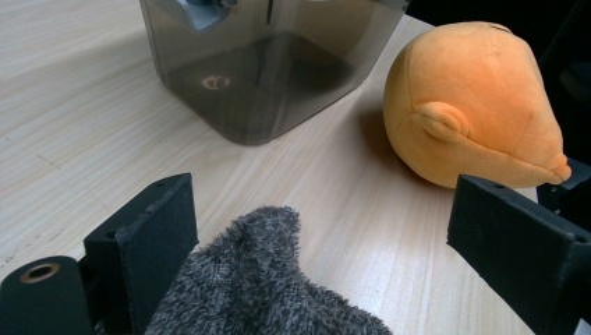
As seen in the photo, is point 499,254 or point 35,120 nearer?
point 499,254

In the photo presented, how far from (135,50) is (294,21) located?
7.93 inches

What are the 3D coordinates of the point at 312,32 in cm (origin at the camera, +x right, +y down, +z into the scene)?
(1.1, -8.0, 18.1)

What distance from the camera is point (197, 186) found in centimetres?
20.1

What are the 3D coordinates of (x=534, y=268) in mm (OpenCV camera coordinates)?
(54, 23, 67)

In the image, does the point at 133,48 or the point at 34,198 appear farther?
the point at 133,48

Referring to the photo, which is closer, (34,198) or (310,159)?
(34,198)

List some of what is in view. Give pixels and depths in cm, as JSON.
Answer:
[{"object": "grey fuzzy cloth", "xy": [265, 286], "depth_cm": 12.5}, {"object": "storage box", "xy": [258, 69], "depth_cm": 17.8}]

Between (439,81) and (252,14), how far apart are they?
11.7 cm

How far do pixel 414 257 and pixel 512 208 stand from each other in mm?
138

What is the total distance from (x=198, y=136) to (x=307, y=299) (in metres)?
0.156

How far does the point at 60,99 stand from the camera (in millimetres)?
227

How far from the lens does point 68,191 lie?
0.180 metres

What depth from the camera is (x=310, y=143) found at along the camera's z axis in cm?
25.1

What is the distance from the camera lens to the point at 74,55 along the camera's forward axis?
265mm

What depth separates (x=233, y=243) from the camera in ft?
0.539

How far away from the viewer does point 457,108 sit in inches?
6.96

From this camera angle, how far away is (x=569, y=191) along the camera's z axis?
1.276 meters
